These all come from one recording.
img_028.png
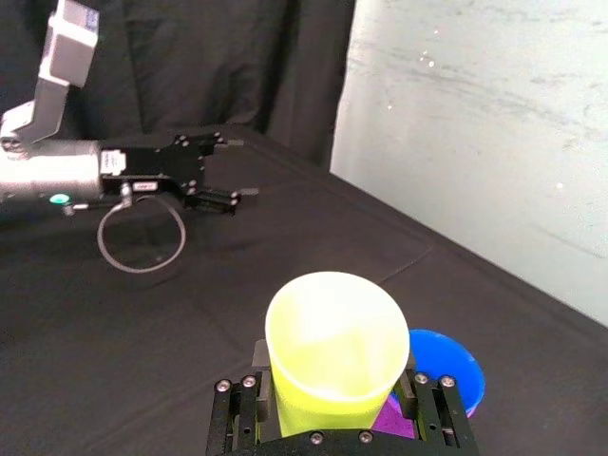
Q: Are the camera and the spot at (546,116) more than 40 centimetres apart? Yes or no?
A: yes
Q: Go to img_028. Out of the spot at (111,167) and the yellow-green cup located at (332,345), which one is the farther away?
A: spot at (111,167)
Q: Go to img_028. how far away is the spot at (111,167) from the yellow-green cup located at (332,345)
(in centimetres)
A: 28.7
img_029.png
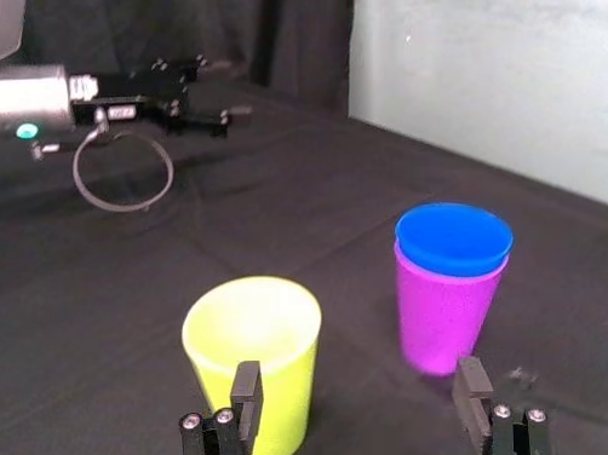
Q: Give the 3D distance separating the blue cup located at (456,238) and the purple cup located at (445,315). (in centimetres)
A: 6.0
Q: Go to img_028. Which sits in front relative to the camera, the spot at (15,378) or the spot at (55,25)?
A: spot at (55,25)
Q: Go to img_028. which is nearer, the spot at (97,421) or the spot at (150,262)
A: spot at (97,421)
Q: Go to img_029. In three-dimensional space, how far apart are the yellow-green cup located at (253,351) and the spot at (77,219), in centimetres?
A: 30.5
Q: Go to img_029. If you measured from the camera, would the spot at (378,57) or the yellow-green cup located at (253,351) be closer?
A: yellow-green cup located at (253,351)
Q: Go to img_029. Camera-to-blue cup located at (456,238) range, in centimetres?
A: 29.9
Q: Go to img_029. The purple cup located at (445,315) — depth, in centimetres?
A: 26.1
